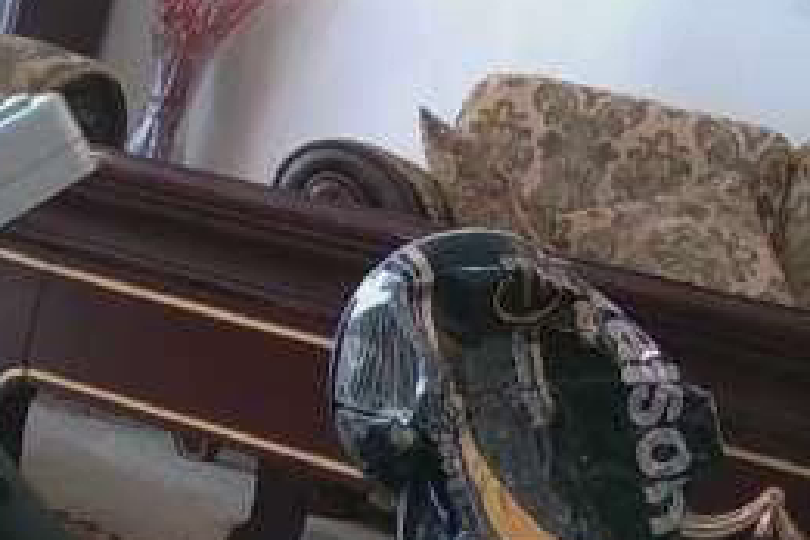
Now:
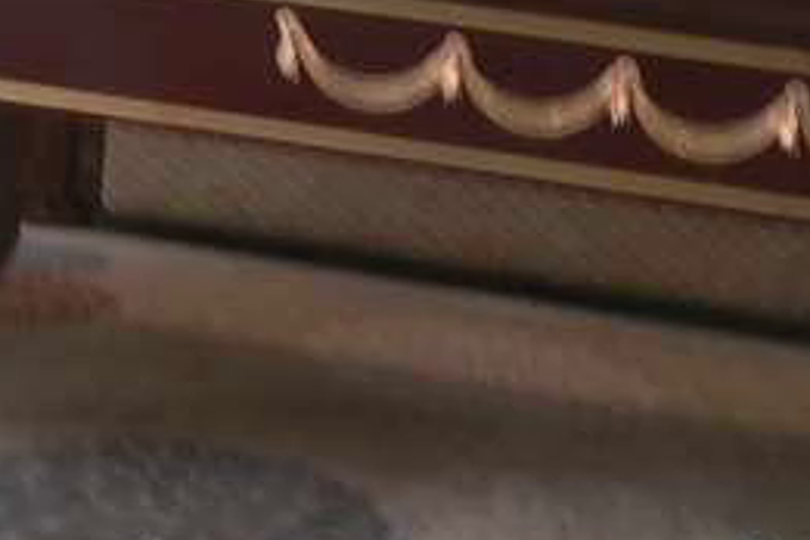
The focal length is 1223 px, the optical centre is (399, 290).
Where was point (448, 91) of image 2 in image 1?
[759, 527]
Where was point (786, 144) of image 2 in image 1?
out of view
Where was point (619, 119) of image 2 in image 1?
out of view
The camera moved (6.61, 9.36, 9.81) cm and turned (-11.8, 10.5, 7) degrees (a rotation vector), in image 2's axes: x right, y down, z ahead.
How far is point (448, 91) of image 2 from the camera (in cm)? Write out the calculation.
Same point in image 1: (759, 527)
Lens distortion: small
With the camera's turn undone = (759, 527) rotated by (11.8, -10.5, -7) degrees = (531, 238)
Shift in y = 238 − 91 = 147 px
Pixels from centre = 238 − 290 = -52 px
Depth = (focal length × move down − pixels from centre × move ahead) / shift = (1223 × 9.36 − (-52) × 9.81) / 147 = (11447.28 − (-510.12)) / 147 = 11957.4 / 147 = 81.3 cm
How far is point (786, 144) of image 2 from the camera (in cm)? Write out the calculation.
Same point in image 1: out of view, so can't triangulate
Depth ≈ 77.9 cm
